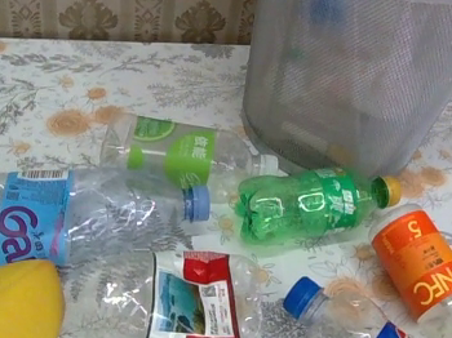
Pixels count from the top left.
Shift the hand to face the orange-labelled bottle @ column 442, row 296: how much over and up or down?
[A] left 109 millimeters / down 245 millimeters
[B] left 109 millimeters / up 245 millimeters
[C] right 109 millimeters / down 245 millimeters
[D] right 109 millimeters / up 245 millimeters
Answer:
C
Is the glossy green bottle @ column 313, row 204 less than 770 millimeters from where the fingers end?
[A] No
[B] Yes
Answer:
B
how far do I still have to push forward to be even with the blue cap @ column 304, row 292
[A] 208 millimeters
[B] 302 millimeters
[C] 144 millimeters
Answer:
A
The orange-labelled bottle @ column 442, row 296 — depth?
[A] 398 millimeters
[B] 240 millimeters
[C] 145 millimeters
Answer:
A
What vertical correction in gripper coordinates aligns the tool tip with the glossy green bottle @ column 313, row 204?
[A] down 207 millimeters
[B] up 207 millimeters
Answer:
A
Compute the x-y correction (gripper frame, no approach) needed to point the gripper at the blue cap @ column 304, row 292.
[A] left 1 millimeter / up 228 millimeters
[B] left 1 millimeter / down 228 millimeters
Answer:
B
